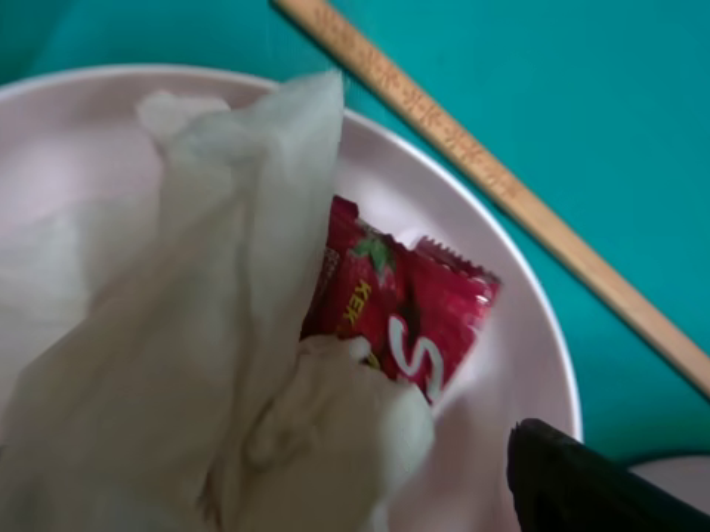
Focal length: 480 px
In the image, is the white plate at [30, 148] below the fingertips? No.
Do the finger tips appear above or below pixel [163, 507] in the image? Above.
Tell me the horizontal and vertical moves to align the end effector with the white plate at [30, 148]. Left 54 millimeters and up 52 millimeters.
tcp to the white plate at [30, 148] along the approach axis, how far Approx. 26 millimeters.
